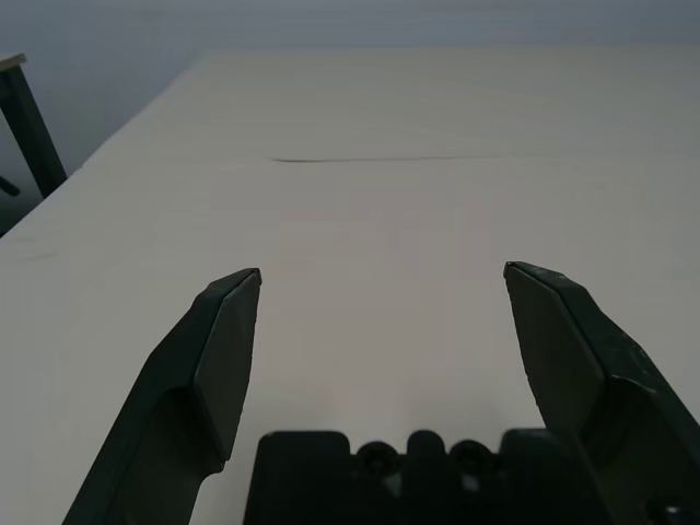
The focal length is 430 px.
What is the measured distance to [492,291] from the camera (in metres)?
0.241

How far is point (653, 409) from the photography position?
6.9cm

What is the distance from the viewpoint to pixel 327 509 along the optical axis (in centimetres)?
5.6

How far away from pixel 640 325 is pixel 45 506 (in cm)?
26.9

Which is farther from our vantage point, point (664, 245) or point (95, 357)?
point (664, 245)

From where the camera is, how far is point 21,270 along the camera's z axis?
0.249 metres

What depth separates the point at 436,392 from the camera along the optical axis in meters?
0.187

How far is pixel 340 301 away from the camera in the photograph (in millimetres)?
232

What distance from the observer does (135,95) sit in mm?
830

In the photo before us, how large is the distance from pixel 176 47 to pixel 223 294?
0.819m

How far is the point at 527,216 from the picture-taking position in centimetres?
31.0

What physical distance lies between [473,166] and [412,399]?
25.2cm

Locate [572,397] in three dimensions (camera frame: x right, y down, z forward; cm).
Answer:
(4.4, 2.6, 8.5)

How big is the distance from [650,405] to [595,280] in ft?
0.670

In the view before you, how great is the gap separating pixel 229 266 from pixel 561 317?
0.660 ft

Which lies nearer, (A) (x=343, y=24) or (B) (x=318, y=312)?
(B) (x=318, y=312)

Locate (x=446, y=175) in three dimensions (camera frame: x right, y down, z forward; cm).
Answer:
(8.0, -7.5, 36.0)

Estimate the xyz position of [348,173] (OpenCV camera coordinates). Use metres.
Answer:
(-0.002, -0.077, 0.361)

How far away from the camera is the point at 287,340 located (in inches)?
8.21

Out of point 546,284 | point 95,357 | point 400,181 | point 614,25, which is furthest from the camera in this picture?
point 614,25

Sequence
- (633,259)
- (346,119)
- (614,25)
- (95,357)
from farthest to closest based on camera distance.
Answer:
1. (614,25)
2. (346,119)
3. (633,259)
4. (95,357)

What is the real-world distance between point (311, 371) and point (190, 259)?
11.3cm

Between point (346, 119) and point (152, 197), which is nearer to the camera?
point (152, 197)
